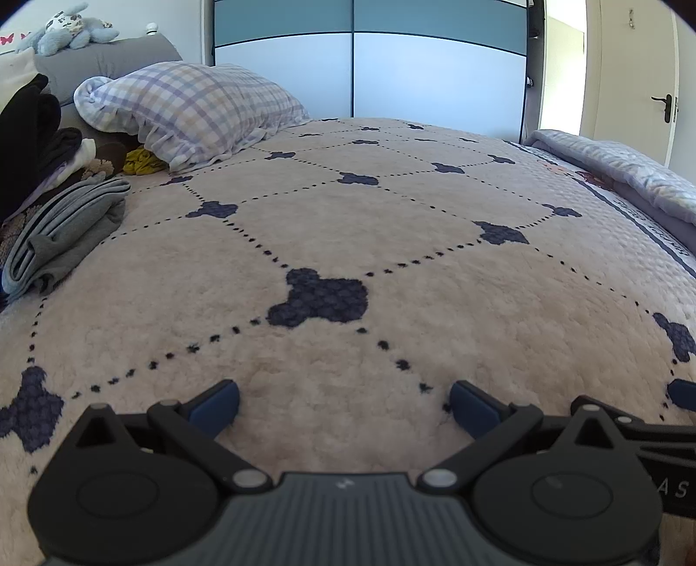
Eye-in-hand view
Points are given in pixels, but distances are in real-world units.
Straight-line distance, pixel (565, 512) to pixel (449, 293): 18 cm.
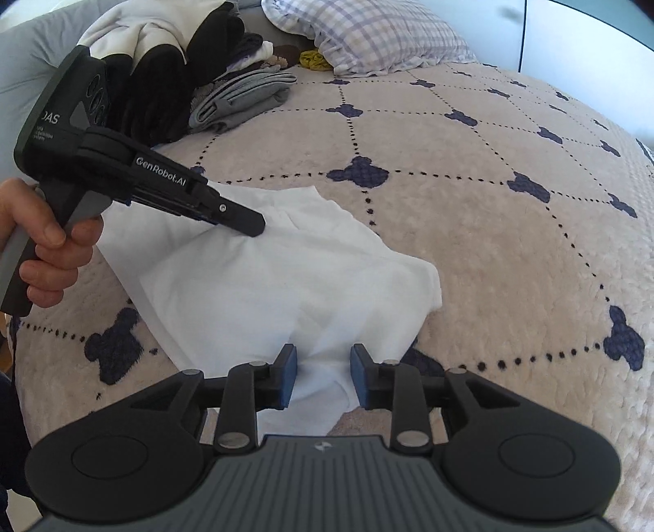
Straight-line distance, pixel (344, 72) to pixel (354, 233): 61 cm.
